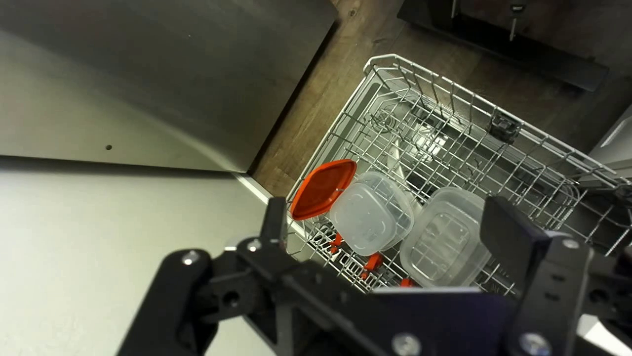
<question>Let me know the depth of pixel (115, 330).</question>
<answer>~0.569 m.</answer>
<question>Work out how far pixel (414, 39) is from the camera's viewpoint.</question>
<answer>~1.336 m.</answer>
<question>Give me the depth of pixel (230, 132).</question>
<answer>~1.263 m.</answer>
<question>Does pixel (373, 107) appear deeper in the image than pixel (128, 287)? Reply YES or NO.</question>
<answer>YES.</answer>
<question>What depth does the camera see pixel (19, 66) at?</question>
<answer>~0.643 m.</answer>
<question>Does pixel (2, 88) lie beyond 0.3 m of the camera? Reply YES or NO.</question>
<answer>YES.</answer>
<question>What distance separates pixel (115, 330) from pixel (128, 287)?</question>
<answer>~0.104 m.</answer>
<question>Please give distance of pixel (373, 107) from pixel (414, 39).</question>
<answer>~0.364 m.</answer>
